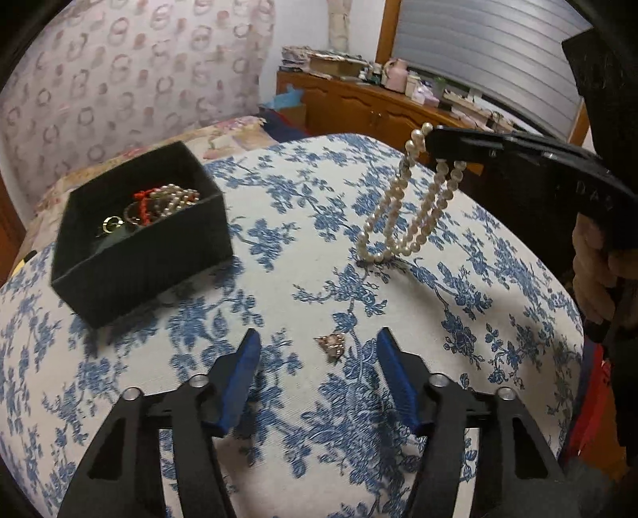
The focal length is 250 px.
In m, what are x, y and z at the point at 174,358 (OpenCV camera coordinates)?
(-0.087, 0.052, 0.123)

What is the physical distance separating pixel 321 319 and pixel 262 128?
120.4cm

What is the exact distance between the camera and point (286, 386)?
12.4 cm

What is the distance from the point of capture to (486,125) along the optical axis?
99.5cm

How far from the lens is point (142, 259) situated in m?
0.119

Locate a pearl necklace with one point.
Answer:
(391, 215)

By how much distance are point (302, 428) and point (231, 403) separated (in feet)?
0.187

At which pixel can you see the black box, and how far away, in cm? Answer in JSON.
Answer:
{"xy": [132, 255], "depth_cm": 11.3}

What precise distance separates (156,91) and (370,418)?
209.9 cm

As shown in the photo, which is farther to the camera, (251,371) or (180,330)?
(180,330)

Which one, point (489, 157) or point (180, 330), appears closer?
point (489, 157)

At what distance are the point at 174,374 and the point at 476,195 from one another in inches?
32.41

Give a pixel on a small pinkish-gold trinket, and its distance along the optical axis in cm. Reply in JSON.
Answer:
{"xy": [332, 346], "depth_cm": 14.2}

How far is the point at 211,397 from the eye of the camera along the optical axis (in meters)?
0.070

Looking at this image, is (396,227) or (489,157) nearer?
(489,157)

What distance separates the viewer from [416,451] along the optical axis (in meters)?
0.104

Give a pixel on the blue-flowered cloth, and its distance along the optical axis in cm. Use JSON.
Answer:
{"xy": [499, 303], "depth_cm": 17.6}

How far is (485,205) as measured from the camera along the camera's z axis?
23.33 inches

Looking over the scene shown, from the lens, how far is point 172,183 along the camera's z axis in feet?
0.668

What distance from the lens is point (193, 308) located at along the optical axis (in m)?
0.146

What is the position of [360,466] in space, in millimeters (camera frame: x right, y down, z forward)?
(22, 103, 98)
